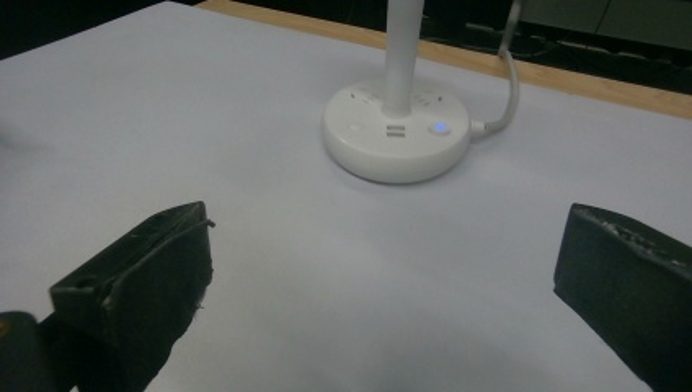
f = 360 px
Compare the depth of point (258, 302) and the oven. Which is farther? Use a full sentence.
I can't see the oven here.
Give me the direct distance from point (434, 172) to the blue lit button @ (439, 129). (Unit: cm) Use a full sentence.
The straight-line distance between point (434, 172) and the blue lit button @ (439, 129) is 3.2 centimetres.
